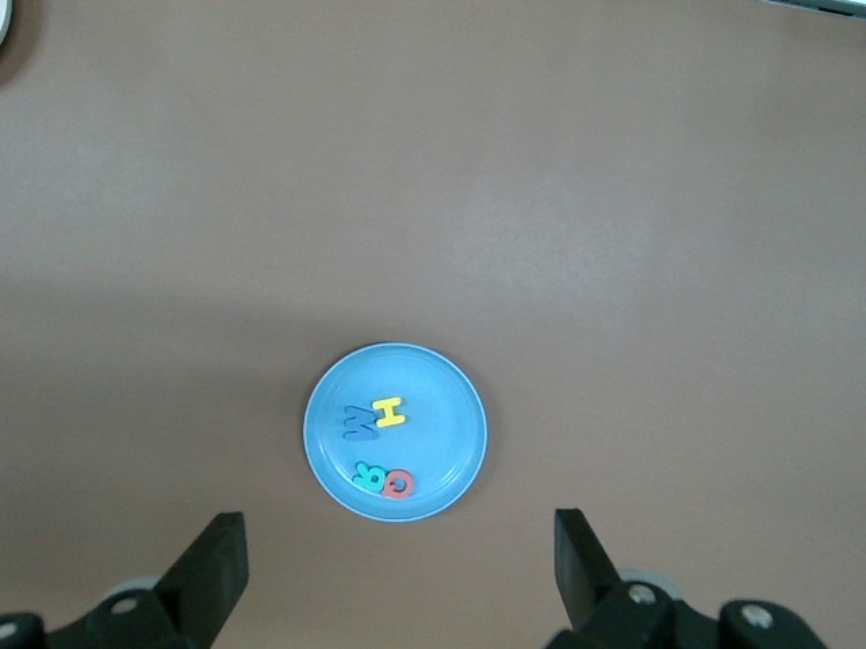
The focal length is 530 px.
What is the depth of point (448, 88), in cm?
55.5
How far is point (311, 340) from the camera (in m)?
0.578
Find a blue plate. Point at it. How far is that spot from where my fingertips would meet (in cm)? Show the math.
Where the fingertips would meet: at (401, 517), depth ≈ 16.4 cm
Blue plate: at (395, 425), depth ≈ 58.0 cm
Ahead = object depth − fingertip depth = 58.0 − 16.4 = 41.6 cm
Right of the fingertips ≈ -3.4 cm
Down from the fingertips ≈ 4.9 cm
Distance = √(ahead² + right² + down²) = √(41.6² + (-3.4)² + 4.9²) = 42.0 cm
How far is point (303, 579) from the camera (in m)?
0.603
